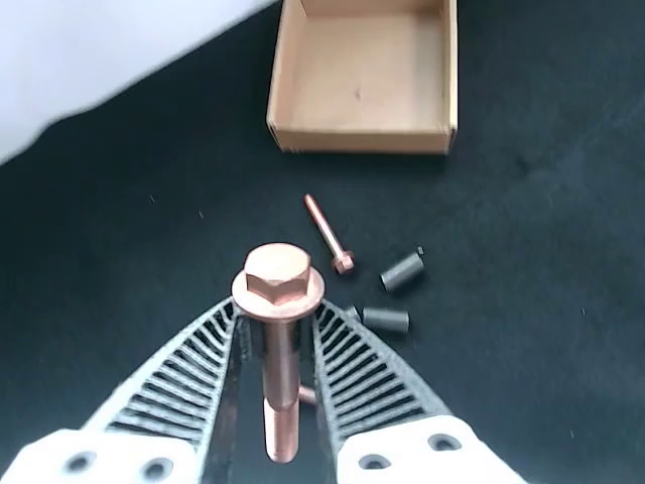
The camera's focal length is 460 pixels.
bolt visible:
yes
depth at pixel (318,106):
44.8 centimetres
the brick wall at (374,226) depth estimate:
no brick wall in view
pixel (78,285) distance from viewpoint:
41.1 centimetres
